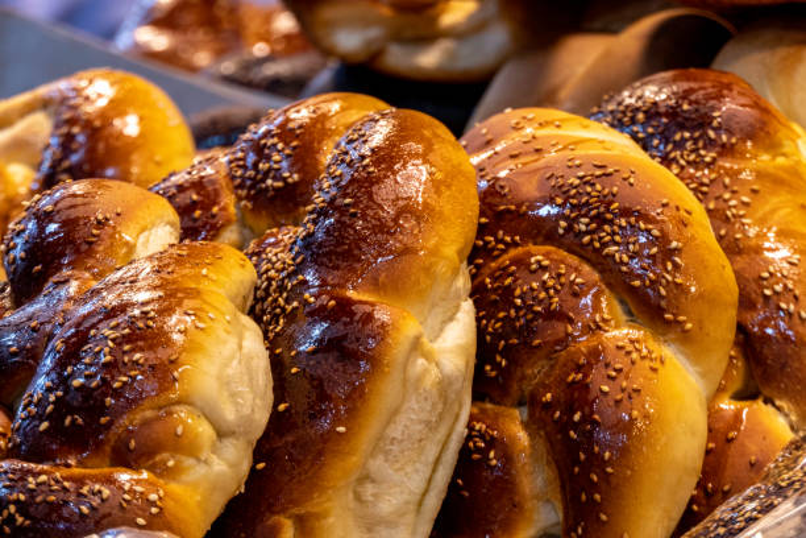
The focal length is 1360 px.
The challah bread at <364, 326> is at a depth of 17.6 inches.
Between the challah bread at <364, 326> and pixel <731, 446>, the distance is 5.6 inches.
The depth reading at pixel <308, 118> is 21.6 inches.
